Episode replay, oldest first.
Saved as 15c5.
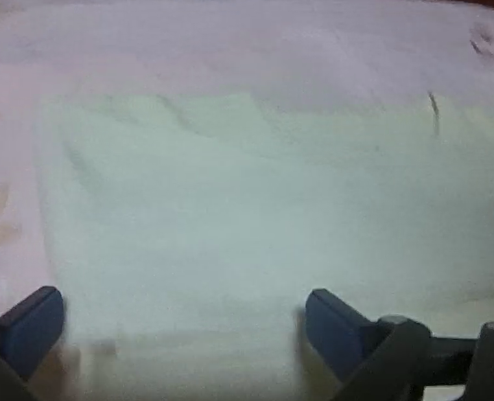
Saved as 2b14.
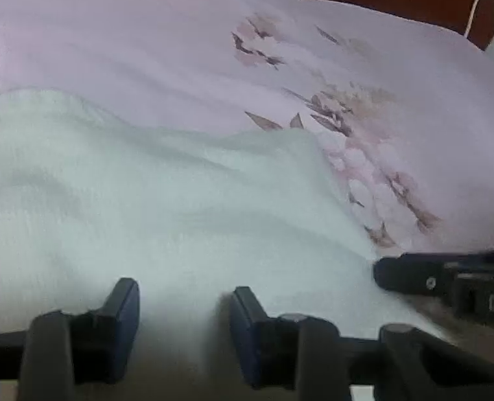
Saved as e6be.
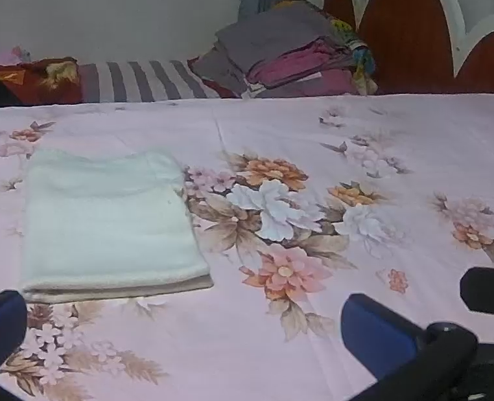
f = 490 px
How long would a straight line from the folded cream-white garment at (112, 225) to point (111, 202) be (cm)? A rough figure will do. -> 4 cm
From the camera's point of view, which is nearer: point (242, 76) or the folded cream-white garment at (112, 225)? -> the folded cream-white garment at (112, 225)
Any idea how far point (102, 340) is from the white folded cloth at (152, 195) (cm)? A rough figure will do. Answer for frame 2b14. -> 10 cm
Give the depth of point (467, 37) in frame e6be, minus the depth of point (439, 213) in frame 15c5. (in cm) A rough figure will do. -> 116 cm
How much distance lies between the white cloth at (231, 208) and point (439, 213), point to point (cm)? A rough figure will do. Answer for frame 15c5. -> 12 cm
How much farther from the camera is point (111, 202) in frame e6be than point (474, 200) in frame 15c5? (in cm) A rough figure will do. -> 24 cm
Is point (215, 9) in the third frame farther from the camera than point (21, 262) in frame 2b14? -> yes
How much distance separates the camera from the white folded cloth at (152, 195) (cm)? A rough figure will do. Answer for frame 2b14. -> 20 cm
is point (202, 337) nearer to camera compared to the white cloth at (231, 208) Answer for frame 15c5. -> yes
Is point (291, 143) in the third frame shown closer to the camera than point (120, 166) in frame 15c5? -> no
